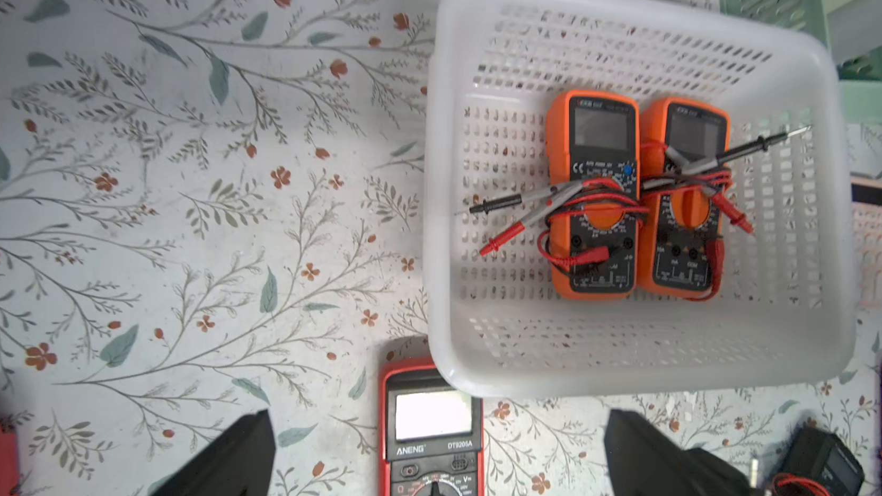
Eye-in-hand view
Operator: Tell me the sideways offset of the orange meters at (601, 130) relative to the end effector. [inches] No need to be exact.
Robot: For the orange meters at (601, 130): 6 in right.
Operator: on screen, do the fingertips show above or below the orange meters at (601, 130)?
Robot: In the shot, the fingertips are below the orange meters at (601, 130).
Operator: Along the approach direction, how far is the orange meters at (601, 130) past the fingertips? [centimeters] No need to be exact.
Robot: 26 cm or so.
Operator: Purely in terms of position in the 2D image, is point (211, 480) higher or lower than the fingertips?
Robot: In the 2D image, point (211, 480) appears lower than the fingertips.
